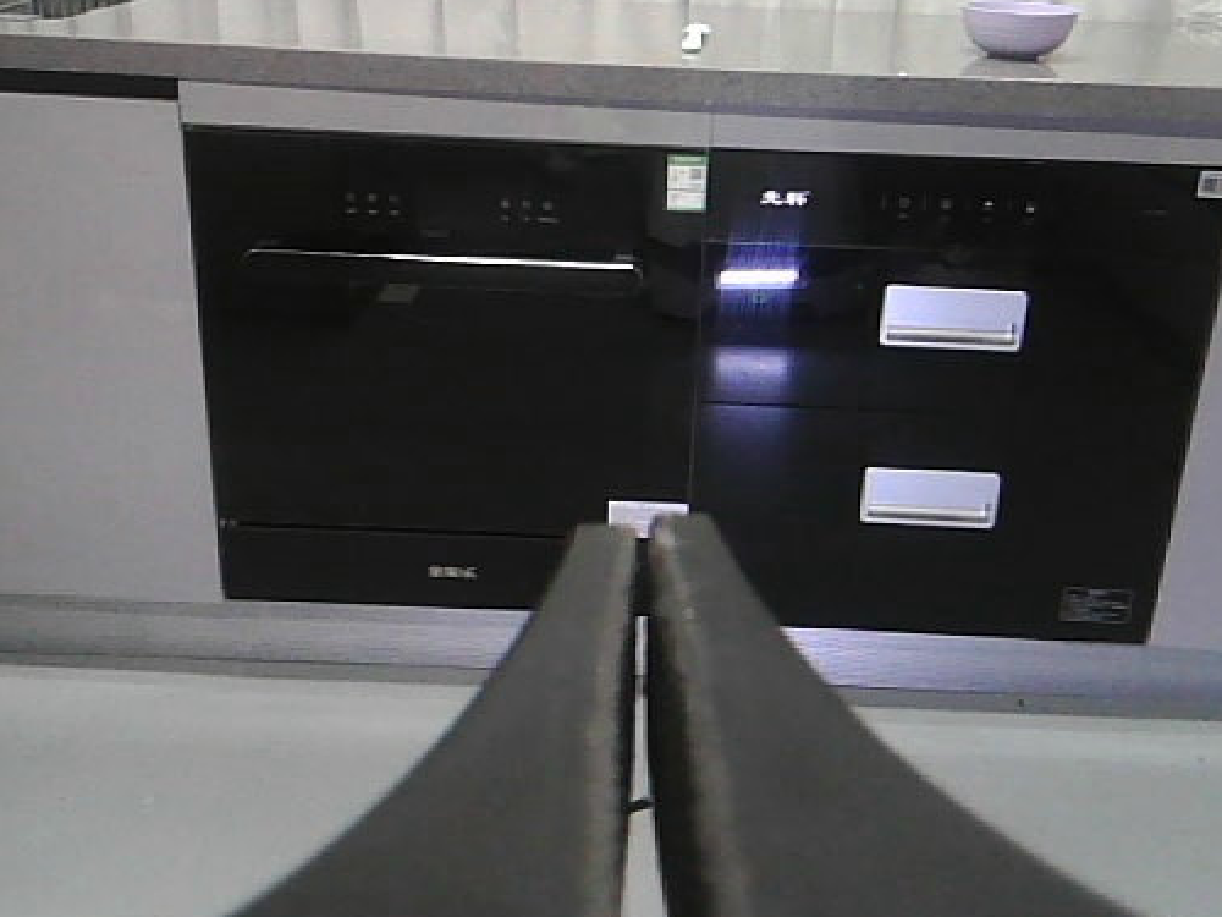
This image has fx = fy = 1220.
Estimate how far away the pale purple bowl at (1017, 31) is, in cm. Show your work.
Actual size ≈ 11.5 cm
Edges: (966, 31), (1071, 31)
Size in the image = 1071 − 966 = 105 px
Distance from the camera = focal length × actual size / size in the image = 1220 × 11.5 / 105 = 133.6 cm
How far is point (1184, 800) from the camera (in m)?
1.439
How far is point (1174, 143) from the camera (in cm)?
132.5
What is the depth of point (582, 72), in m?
1.309
